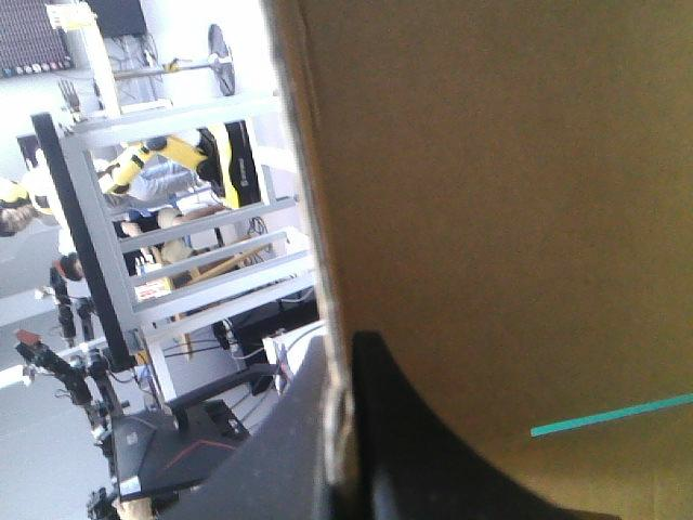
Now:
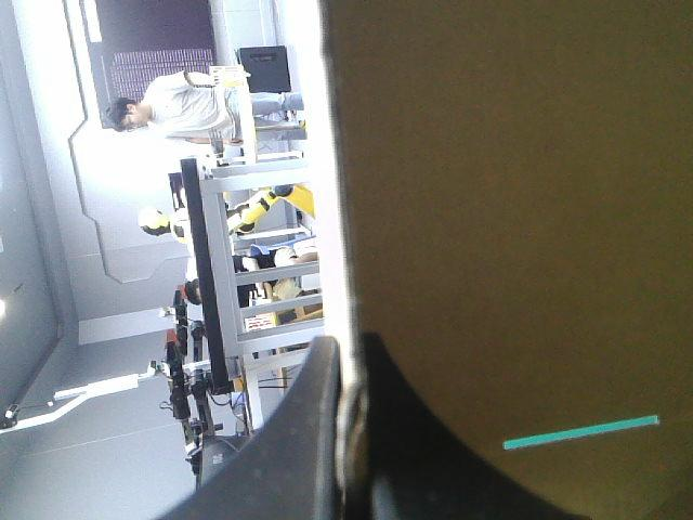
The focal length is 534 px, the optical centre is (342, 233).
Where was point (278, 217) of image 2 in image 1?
[155, 174]
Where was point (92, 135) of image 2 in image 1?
out of view
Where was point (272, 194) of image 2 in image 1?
[145, 149]
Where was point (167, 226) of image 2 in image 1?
[26, 198]
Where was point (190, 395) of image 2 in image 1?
[87, 378]
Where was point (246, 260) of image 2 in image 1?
[126, 225]
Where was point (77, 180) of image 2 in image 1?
out of view
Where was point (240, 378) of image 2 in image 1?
[143, 351]
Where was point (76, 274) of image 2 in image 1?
out of view
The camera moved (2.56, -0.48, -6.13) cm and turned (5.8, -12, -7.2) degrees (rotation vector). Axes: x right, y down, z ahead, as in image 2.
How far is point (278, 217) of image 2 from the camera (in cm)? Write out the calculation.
Match in image 1: (155, 174)
Lens distortion: small
With the camera's turn undone = (155, 174) rotated by (-5.8, 12, 7.2) degrees = (279, 215)
Disparity in y = 215 - 217 = -2 px, too small to triangulate
Depth by eye: about 558.9 cm
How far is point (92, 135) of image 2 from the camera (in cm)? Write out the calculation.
Match in image 1: out of view, so can't triangulate
Depth by eye: about 442.8 cm
